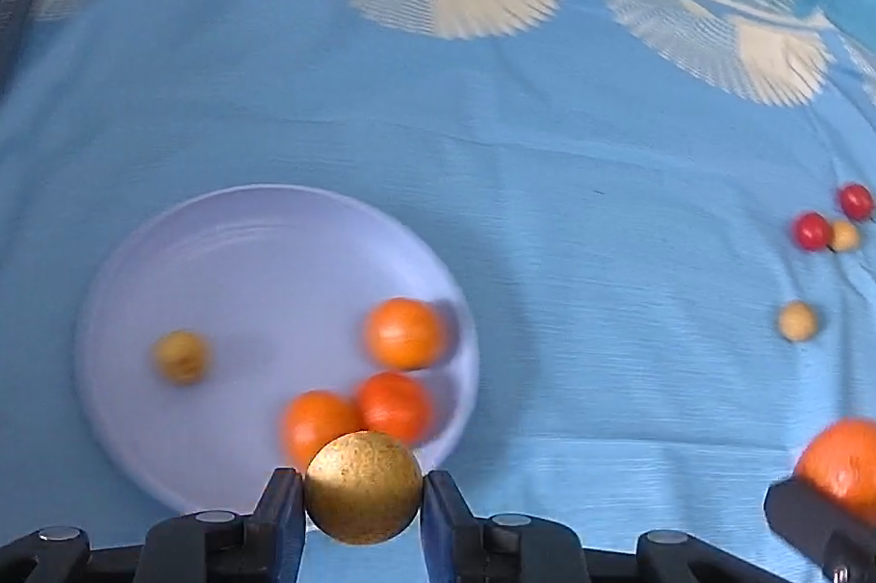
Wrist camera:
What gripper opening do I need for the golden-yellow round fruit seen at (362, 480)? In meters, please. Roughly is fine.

That'd be about 0.02 m.

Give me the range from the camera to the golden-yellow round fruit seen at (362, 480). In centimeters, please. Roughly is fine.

That's 13 cm.

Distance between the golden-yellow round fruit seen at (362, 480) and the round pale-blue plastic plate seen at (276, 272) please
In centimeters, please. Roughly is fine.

The distance is about 26 cm.

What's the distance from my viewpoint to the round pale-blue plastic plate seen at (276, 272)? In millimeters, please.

Looks like 380 mm.

